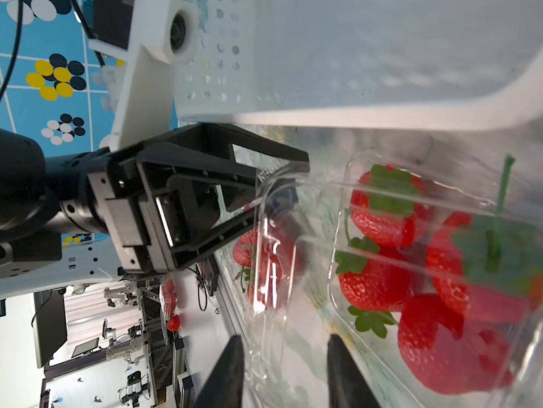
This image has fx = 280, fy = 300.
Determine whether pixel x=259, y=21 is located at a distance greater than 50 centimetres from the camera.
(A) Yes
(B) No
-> (B) No
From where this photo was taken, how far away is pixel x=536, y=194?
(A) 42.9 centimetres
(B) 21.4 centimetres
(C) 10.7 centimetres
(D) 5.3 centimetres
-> (C) 10.7 centimetres
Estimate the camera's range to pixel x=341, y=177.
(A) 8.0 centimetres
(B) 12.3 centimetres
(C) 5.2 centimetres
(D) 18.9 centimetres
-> (D) 18.9 centimetres
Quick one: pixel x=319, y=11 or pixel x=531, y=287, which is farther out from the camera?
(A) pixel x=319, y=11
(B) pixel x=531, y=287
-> (A) pixel x=319, y=11
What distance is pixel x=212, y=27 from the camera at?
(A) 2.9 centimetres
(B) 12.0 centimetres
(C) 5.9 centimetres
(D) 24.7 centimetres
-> (D) 24.7 centimetres
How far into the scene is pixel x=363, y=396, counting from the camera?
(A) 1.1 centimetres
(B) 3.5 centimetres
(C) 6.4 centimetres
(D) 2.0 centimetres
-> (C) 6.4 centimetres
